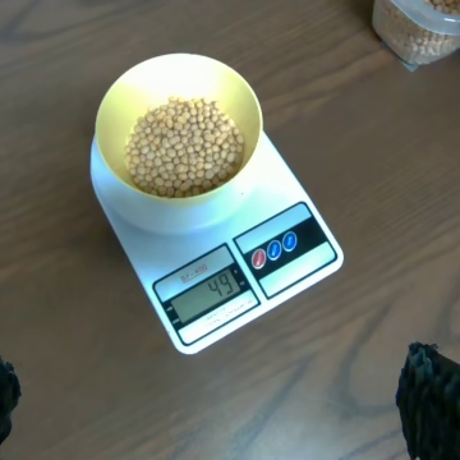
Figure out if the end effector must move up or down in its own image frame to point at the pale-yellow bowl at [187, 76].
up
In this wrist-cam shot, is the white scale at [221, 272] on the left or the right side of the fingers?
right
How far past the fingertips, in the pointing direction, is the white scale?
20.8 centimeters
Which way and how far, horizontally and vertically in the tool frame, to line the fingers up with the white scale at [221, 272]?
1.0 centimeters right; 10.1 centimeters down
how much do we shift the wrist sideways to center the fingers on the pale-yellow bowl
1.7 centimeters left
